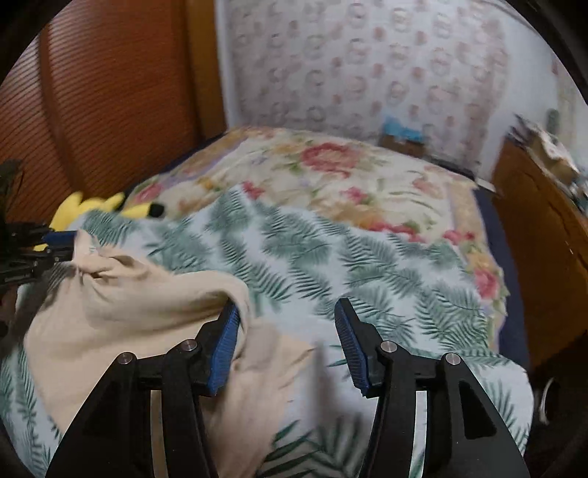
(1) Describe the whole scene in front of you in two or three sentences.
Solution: You are looking down at a bed covered with layered fabrics, one with a green leaf print on white and another with colourful flowers, and a crumpled beige cloth lies on the nearer part. Two black grippers reach in from the bottom edge, and part of another dark mechanical arm with a gripper shows at the left. Behind the bed are a pale patterned curtain or cloth and some brown wooden furniture.
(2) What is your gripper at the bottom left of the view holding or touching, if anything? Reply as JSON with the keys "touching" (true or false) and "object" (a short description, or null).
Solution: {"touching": true, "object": "crumpled beige cloth"}
(3) checking depth order, the spot at [120, 122] or the crumpled beige cotton garment at [121, 316] nearer the camera?
Solution: The crumpled beige cotton garment at [121, 316].
(4) Depth estimate for the spot at [356, 113], please.
Solution: 143.6 centimetres.
